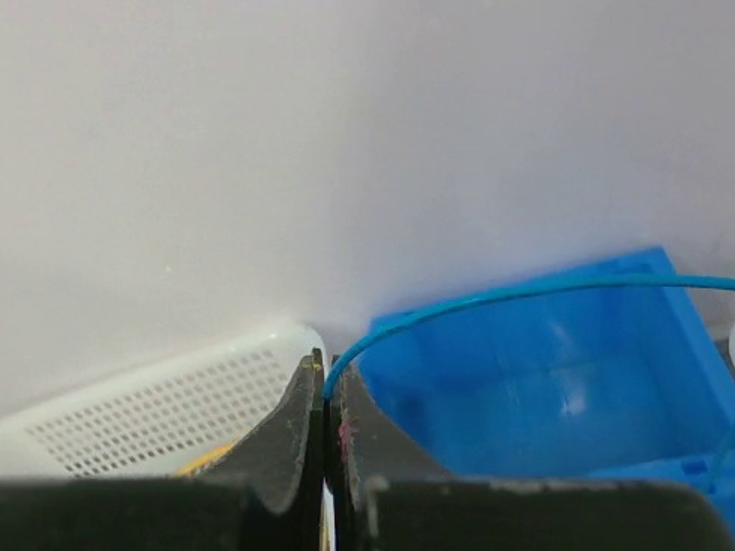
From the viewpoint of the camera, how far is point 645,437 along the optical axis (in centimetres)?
42.8

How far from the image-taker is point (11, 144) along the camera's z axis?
33.1cm

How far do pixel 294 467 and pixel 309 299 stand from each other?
0.368 meters

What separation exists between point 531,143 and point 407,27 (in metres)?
0.103

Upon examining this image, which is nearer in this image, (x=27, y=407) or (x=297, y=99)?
(x=297, y=99)

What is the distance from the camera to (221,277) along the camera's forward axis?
0.423 m

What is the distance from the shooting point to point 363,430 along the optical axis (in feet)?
0.313

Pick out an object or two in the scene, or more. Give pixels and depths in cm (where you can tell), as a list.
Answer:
- blue bin (536, 410): 46.6 cm
- thin blue wire (566, 289)

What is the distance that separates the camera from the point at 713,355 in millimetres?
340

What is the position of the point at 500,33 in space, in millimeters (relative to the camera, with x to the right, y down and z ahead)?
(65, -119, 295)

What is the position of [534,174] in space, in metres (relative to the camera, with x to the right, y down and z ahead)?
(0.102, -0.061, 0.364)

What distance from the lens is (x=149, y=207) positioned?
372 millimetres

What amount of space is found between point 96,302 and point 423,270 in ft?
0.822

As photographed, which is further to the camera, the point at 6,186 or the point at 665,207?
the point at 665,207

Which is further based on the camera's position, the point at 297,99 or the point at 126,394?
the point at 126,394

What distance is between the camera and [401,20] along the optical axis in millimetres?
288

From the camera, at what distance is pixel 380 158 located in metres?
0.350

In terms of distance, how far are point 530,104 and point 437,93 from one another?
0.171 ft
